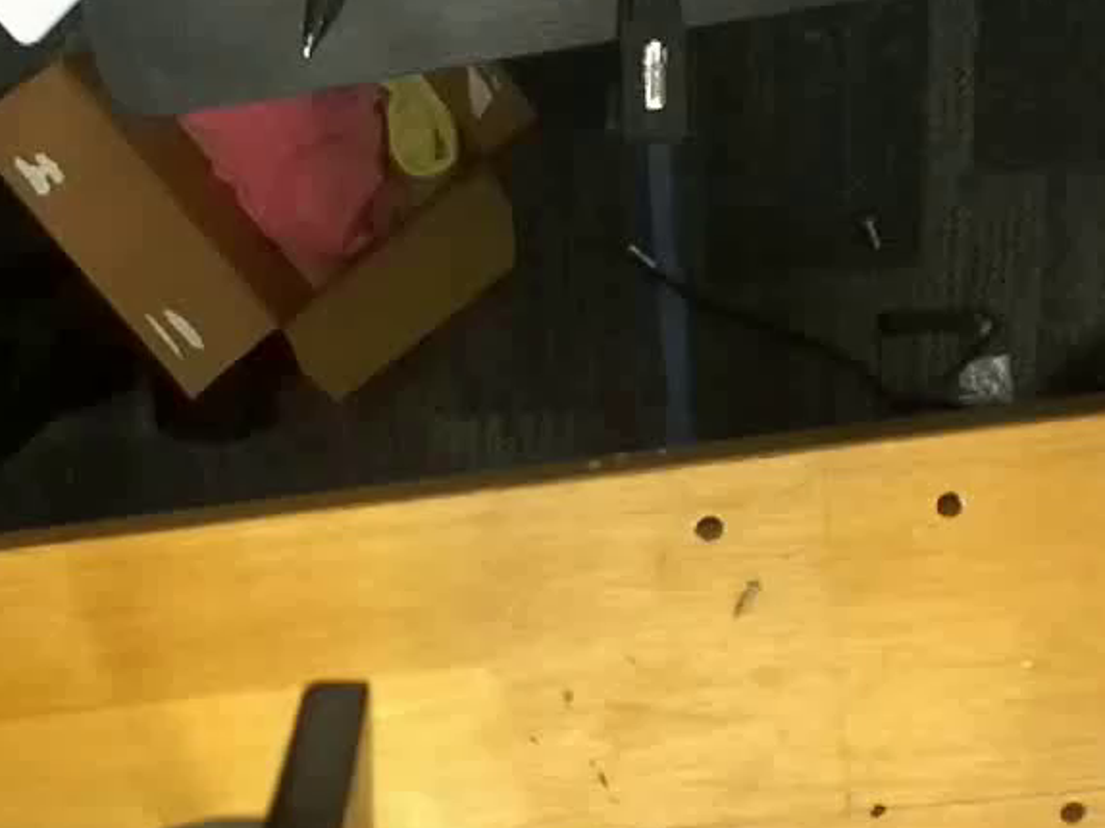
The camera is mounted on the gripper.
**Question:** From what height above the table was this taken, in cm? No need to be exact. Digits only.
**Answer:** 47

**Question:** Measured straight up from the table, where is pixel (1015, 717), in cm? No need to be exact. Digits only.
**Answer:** 0

